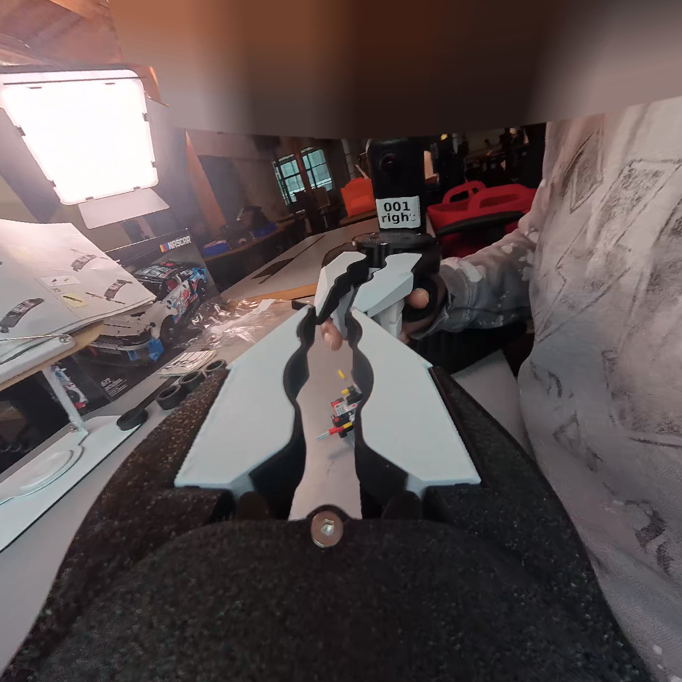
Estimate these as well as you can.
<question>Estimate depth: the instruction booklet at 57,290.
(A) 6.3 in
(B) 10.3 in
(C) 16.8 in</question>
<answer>(C)</answer>
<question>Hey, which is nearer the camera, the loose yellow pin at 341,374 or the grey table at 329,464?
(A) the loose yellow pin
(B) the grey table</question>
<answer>(B)</answer>
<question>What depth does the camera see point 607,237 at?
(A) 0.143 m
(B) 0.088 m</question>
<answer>(A)</answer>
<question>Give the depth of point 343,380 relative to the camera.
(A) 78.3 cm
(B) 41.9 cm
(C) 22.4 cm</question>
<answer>(B)</answer>
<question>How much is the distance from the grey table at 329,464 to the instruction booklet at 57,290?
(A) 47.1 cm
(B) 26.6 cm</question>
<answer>(A)</answer>
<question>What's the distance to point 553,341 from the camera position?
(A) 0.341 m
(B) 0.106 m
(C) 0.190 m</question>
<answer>(C)</answer>
